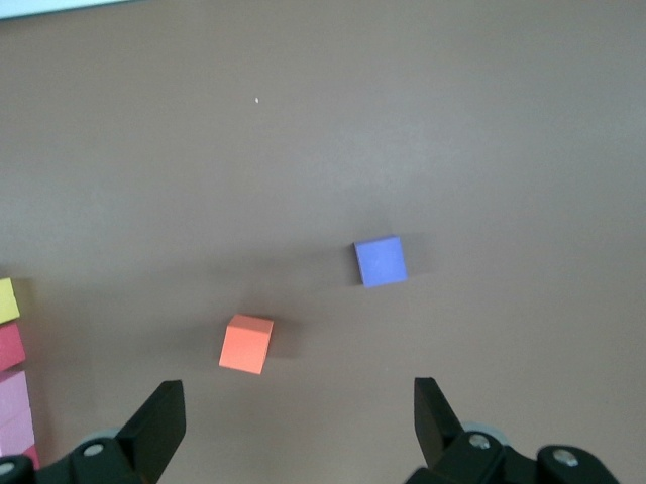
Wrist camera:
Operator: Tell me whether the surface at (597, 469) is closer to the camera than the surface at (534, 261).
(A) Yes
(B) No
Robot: (A)
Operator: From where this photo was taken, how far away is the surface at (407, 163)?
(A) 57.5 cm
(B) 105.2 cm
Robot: (A)
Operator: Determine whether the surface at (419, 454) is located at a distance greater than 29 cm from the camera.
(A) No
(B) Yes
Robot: (B)
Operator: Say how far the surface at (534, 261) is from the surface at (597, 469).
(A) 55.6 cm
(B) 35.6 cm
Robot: (A)
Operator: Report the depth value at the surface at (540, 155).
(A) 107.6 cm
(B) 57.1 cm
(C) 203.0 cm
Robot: (B)
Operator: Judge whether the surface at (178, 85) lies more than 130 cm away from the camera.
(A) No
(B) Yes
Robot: (A)
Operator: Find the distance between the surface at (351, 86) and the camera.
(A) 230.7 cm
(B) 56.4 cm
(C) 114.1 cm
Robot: (B)
